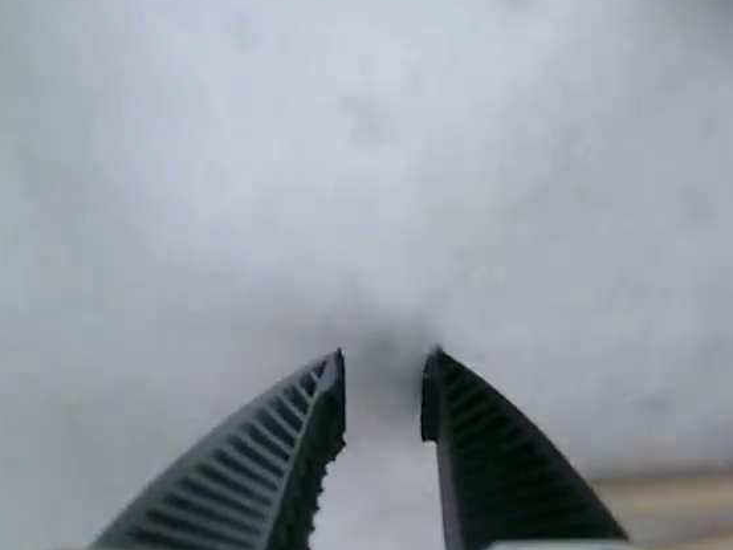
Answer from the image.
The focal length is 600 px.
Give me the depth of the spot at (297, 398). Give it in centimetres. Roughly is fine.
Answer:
12
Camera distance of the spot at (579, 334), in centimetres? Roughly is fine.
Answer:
14
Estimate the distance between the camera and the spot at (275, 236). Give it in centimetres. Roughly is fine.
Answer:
14
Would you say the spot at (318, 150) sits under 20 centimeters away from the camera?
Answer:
Yes
